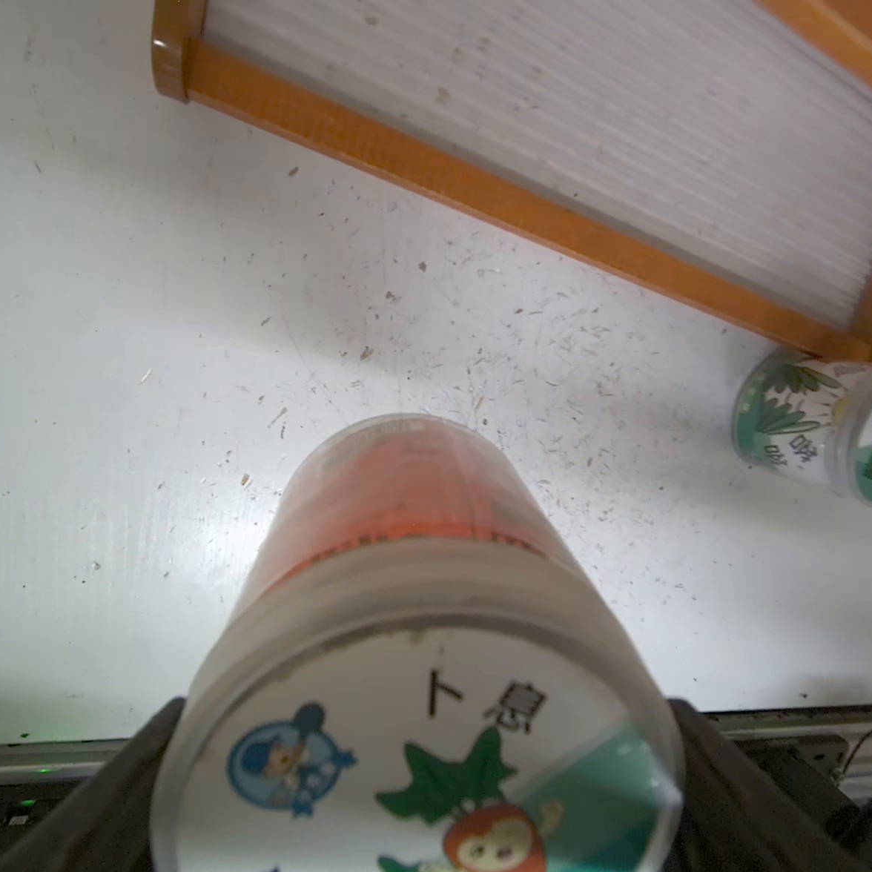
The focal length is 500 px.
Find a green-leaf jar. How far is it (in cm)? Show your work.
Pixel: (842, 432)
Edges: (828, 488), (847, 362)
Span in pixels = sqrt((847 - 828)^2 + (488 - 362)^2) = 127 px
True span ≈ 7.6 cm
Depth = focal length * true span / span in pixels = 500 * 7.6 / 127 = 29.9 cm
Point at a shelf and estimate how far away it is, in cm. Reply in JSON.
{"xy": [489, 191], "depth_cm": 26.7}
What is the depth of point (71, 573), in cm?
26.0
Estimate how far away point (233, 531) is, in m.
0.280
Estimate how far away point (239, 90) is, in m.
0.220
